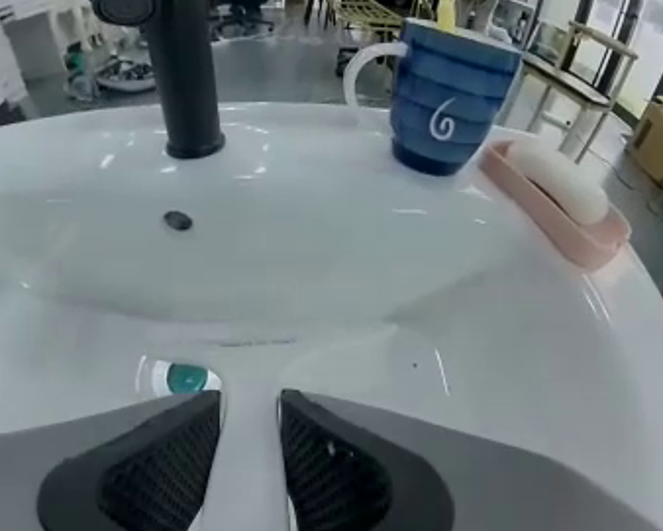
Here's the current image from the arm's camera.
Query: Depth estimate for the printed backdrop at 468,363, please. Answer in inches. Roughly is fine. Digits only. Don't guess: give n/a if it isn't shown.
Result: n/a
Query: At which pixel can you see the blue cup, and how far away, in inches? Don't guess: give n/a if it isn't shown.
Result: 456,100, 6 inches
